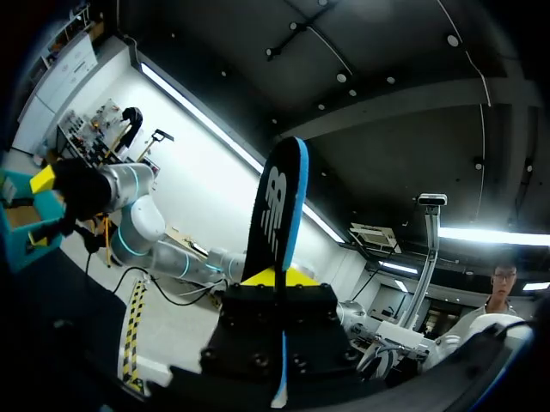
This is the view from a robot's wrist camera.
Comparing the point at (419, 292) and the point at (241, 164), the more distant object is the point at (241, 164).
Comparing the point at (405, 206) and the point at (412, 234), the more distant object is the point at (412, 234).
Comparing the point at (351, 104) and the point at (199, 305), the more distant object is the point at (199, 305).
